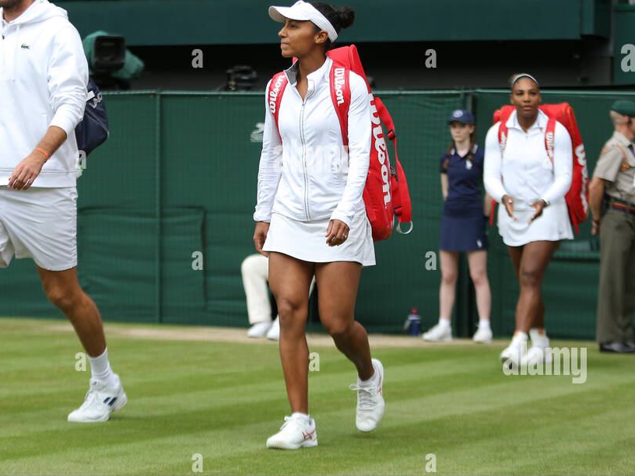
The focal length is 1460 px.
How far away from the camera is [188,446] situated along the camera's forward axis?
7465 millimetres

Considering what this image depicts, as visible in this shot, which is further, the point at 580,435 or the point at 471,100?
the point at 471,100

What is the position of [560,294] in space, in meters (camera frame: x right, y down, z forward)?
(2.46, 0.57, 14.81)

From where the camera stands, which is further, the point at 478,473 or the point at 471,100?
the point at 471,100

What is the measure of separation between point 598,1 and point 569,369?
6.39m

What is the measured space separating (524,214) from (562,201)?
32 centimetres

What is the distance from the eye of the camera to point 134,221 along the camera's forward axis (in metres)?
16.4

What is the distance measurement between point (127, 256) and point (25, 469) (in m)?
9.86

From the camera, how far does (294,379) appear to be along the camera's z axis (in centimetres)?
743

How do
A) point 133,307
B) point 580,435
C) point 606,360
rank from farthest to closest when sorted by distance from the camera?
point 133,307 > point 606,360 > point 580,435

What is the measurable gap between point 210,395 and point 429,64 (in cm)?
940

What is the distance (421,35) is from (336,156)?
10.6 m

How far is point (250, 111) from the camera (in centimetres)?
1591

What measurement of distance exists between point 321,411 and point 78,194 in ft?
26.9

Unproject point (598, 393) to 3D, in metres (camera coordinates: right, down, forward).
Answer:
(1.96, 1.09, 10.22)

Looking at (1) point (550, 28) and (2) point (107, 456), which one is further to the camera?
(1) point (550, 28)

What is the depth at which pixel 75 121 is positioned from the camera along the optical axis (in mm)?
7574

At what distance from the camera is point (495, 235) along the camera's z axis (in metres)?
14.9

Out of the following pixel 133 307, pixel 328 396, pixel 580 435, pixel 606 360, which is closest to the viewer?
pixel 580 435

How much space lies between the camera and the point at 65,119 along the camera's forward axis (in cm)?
753

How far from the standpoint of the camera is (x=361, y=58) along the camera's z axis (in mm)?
19270

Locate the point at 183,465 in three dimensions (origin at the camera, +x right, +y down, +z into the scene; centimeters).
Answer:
(-62, 105, 680)

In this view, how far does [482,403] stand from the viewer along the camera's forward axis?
31.5 ft
